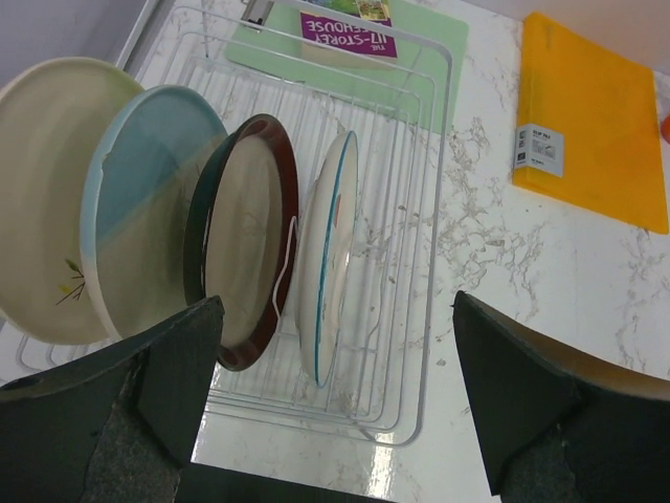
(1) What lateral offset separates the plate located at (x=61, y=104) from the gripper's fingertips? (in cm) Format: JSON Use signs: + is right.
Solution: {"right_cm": -17.8}
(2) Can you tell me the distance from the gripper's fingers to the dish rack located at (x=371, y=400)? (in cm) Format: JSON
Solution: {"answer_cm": 29.5}
